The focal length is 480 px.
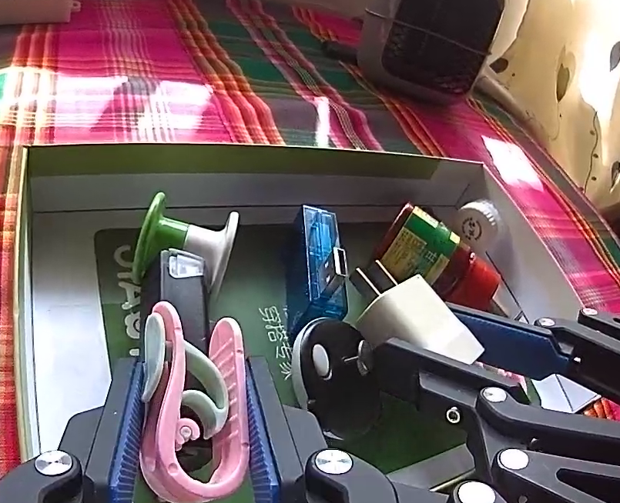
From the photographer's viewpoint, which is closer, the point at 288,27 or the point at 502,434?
the point at 502,434

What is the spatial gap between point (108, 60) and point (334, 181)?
178 mm

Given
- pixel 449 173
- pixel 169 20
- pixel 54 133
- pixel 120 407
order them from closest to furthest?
pixel 120 407 → pixel 54 133 → pixel 449 173 → pixel 169 20

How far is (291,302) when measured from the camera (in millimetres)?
185

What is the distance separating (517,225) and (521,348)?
0.352ft

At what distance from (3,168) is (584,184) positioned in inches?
24.74

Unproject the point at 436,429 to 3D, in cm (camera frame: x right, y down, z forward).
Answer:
(5.3, 6.9, 17.6)

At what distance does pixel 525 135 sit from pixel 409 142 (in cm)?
21.7

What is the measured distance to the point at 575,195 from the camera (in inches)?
16.33

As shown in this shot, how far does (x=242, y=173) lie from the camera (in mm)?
202

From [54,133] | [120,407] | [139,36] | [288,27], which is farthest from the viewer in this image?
[288,27]

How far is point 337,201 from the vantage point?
23.9 cm

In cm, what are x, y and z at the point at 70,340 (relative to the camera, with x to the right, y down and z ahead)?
(-7.9, 3.1, 14.2)

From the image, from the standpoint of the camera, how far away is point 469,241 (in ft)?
0.841

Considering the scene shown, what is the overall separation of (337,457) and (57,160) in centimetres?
14.6

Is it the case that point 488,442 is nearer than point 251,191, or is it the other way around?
point 488,442

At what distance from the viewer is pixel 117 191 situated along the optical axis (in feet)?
0.593

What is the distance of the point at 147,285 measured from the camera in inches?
5.83

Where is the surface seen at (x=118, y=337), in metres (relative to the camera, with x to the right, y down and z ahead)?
(-0.065, 0.030, 0.151)

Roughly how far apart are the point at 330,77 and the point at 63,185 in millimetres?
265

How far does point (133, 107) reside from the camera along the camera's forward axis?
24.7cm

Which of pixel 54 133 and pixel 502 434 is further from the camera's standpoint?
pixel 54 133

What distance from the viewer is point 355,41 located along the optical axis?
1.535ft
